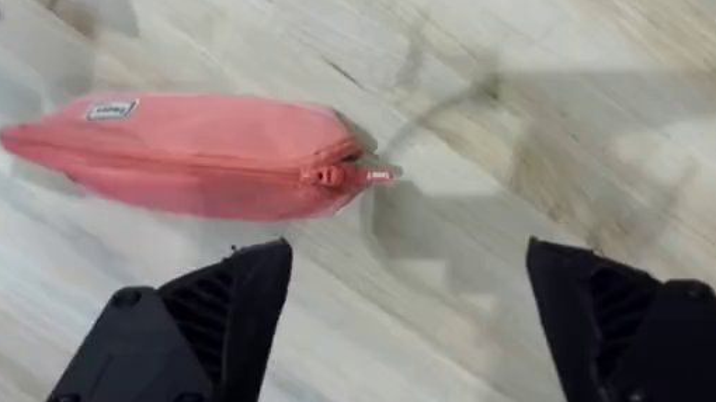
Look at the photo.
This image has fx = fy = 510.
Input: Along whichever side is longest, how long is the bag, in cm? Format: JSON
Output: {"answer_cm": 23.1}
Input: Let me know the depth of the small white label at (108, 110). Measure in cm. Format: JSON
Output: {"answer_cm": 35.8}
